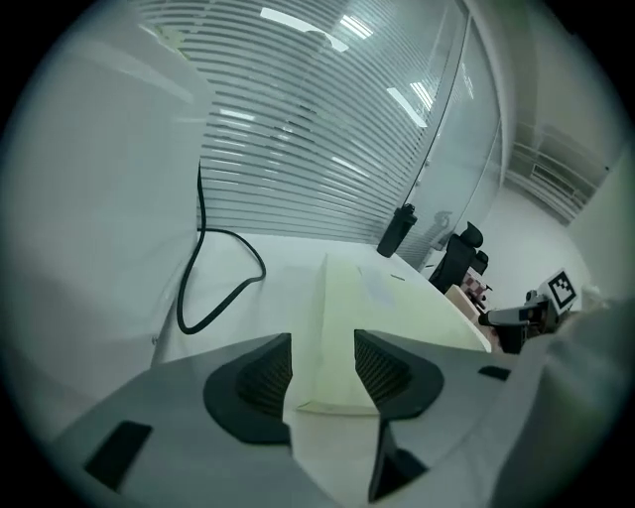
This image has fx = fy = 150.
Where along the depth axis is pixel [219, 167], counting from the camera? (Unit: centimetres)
Estimated at 24.4 centimetres.
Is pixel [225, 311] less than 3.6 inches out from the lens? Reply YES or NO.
NO
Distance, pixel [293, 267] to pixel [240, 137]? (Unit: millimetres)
They're about 292 millimetres apart.
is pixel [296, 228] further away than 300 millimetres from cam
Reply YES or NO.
YES
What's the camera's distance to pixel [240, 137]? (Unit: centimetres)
Roughly 23.1 centimetres from the viewpoint.
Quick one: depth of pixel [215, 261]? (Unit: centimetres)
Roughly 23.6 centimetres.
